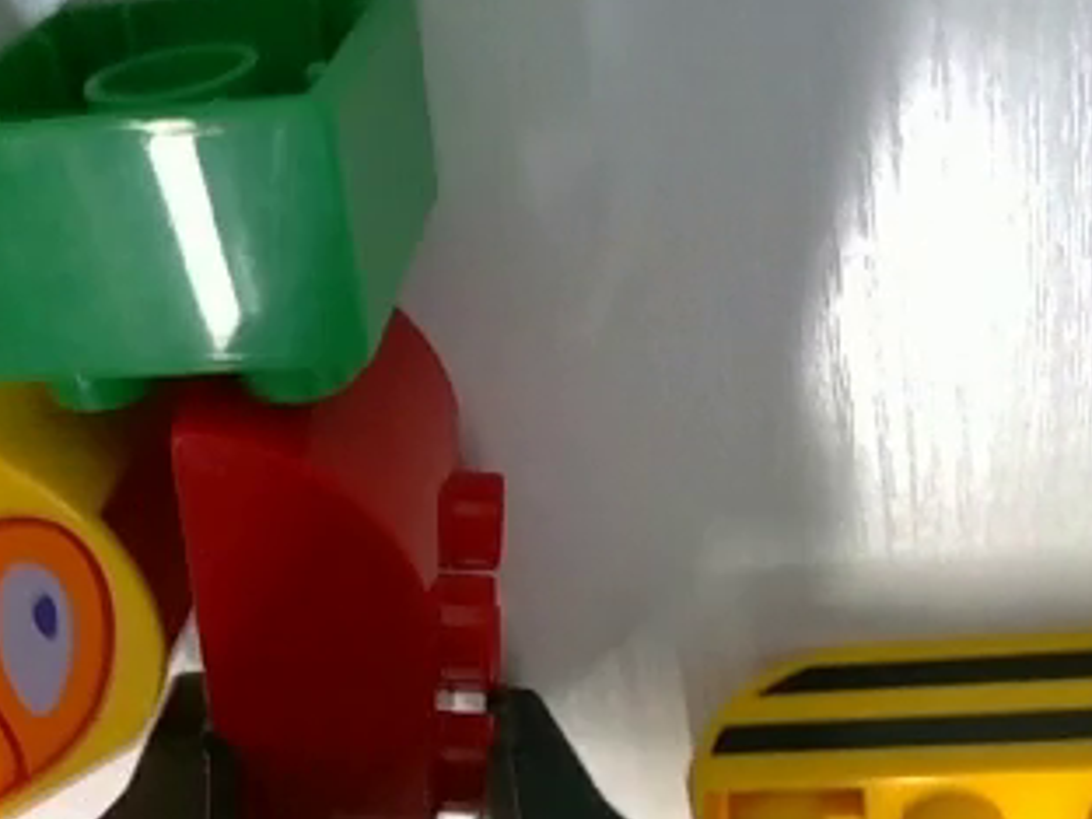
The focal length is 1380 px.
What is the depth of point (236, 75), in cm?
9.3
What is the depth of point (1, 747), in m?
0.123
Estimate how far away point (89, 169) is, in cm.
8.9
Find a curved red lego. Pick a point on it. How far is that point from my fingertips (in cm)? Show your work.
Where the fingertips would meet: at (367, 710), depth ≈ 14.9 cm
Curved red lego: at (341, 537), depth ≈ 10.6 cm
Ahead = object depth − fingertip depth = 10.6 − 14.9 = -4.3 cm
Right of the fingertips ≈ -0.1 cm
Down from the fingertips ≈ -1.9 cm
Straight-line distance = √(ahead² + right² + down²) = √((-4.3)² + (-0.1)² + (-1.9)²) = 4.7 cm
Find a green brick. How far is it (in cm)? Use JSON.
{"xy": [176, 187], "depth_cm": 8.8}
